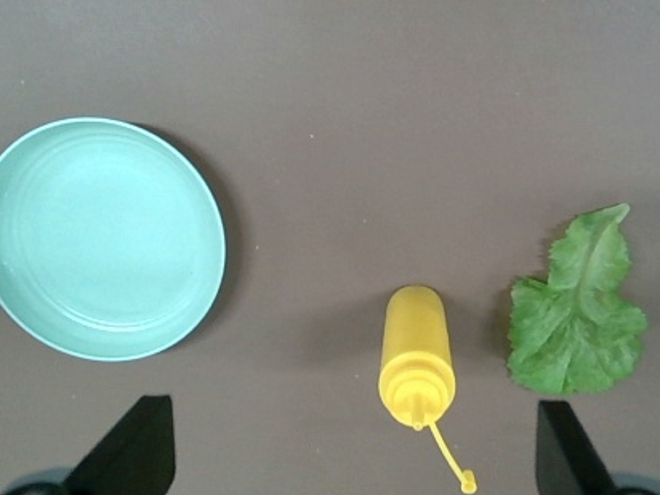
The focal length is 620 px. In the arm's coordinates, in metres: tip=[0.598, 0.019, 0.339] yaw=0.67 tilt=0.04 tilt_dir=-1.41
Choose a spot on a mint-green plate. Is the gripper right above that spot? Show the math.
Mint-green plate: pixel (100, 236)
Going straight down, the gripper lands at: (392, 198)
Gap right in the picture ≈ -0.239 m
Gap up in the picture ≈ -0.028 m
Picture right, in the arm's axes = (cos(yaw), sin(yaw)) = (cos(0.67), sin(0.67)) = (0.784, 0.621)
Picture up, in the arm's axes = (-sin(yaw), cos(yaw)) = (-0.621, 0.784)
Move = gap right × picture right + gap up × picture up = -0.239 × (0.784, 0.621) + (-0.028) × (-0.621, 0.784) = (-0.170, -0.170) m
Goal = tip + move = (0.598, 0.019) + (-0.170, -0.170) = (0.428, -0.151) m
Length of the move = √((-0.170)² + (-0.170)²) = 0.240 m
Lined up (within 0.02 m)? 0.240 ≥ 0.02, so no
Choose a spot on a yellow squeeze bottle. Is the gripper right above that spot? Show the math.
Yellow squeeze bottle: pixel (417, 354)
Going straight down, the gripper lands at: (392, 198)
Gap right in the picture ≈ 0.018 m
Gap up in the picture ≈ -0.076 m
Picture right, in the arm's axes = (cos(yaw), sin(yaw)) = (cos(0.67), sin(0.67)) = (0.784, 0.621)
Picture up, in the arm's axes = (-sin(yaw), cos(yaw)) = (-0.621, 0.784)
Move = gap right × picture right + gap up × picture up = 0.018 × (0.784, 0.621) + (-0.076) × (-0.621, 0.784) = (0.061, -0.048) m
Goal = tip + move = (0.598, 0.019) + (0.061, -0.048) = (0.659, -0.029) m
Length of the move = √(0.061² + (-0.048)²) = 0.078 m
Lined up (within 0.02 m)? 0.078 ≥ 0.02, so no
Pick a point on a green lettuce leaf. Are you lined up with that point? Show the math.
Green lettuce leaf: pixel (575, 314)
Going straight down, the gripper lands at: (392, 198)
Gap right in the picture ≈ 0.149 m
Gap up in the picture ≈ -0.096 m
Picture right, in the arm's axes = (cos(yaw), sin(yaw)) = (cos(0.67), sin(0.67)) = (0.784, 0.621)
Picture up, in the arm's axes = (-sin(yaw), cos(yaw)) = (-0.621, 0.784)
Move = gap right × picture right + gap up × picture up = 0.149 × (0.784, 0.621) + (-0.096) × (-0.621, 0.784) = (0.176, 0.017) m
Goal = tip + move = (0.598, 0.019) + (0.176, 0.017) = (0.774, 0.036) m
Length of the move = √(0.176² + 0.017²) = 0.177 m
Lined up (within 0.02 m)? 0.177 ≥ 0.02, so no
